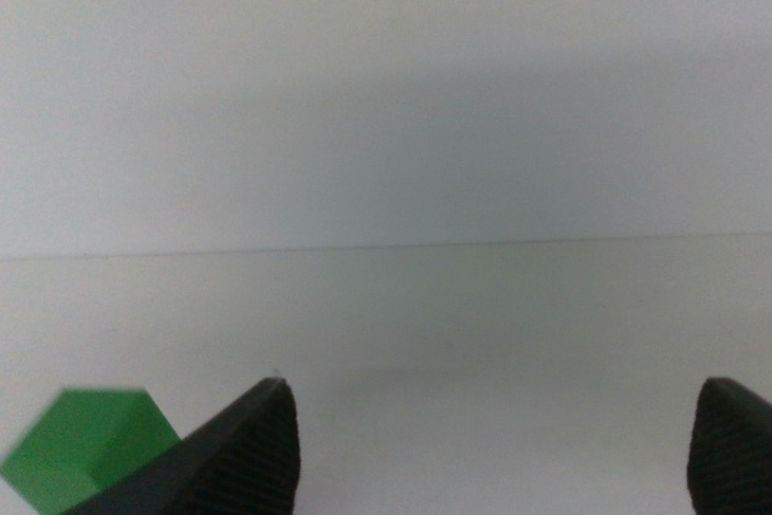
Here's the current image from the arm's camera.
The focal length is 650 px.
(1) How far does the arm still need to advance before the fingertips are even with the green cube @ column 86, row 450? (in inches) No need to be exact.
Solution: That'd be 6 inches.
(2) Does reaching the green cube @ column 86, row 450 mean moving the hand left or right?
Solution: Left, I think.
